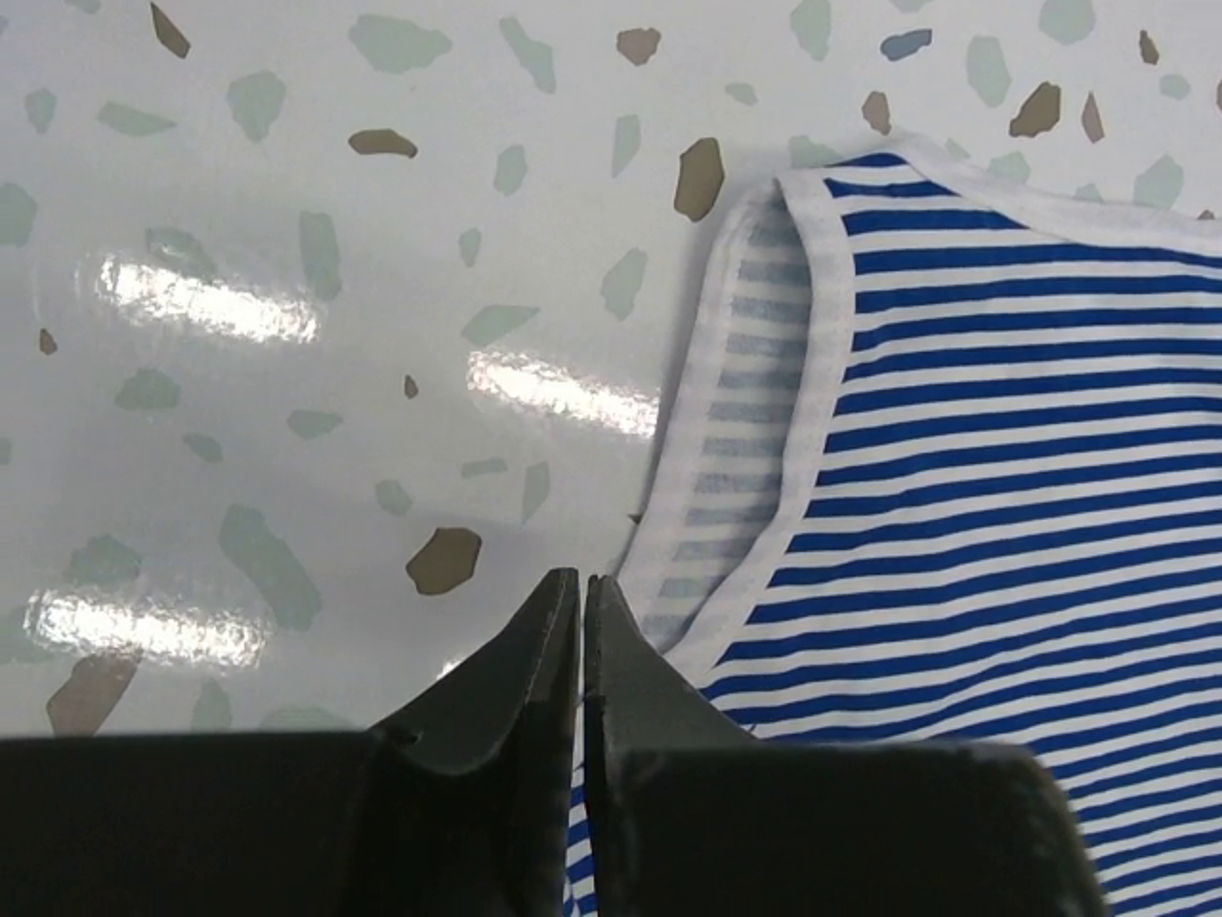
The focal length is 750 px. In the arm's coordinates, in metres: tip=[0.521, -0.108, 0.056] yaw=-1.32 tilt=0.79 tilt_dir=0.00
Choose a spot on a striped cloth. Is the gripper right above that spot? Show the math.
Striped cloth: pixel (982, 562)
Going straight down, the gripper lands at: (549, 551)
Offset right in the picture: about 0.130 m
Offset up in the picture: about -0.009 m
Picture right, in the arm's axes = (cos(yaw), sin(yaw)) = (cos(-1.32), sin(-1.32)) = (0.248, -0.969)
Picture up, in the arm's axes = (-sin(yaw), cos(yaw)) = (0.969, 0.248)
Move = offset right * picture right + offset up * picture up = 0.130 * (0.248, -0.969) + (-0.009) * (0.969, 0.248) = (0.024, -0.128) m
Goal = tip + move = (0.521, -0.108) + (0.024, -0.128) = (0.545, -0.236) m
Length of the move = sqrt(0.024^2 + (-0.128)^2) = 0.130 m
Lined up (within 0.02 m)? 0.130 >= 0.02, so no
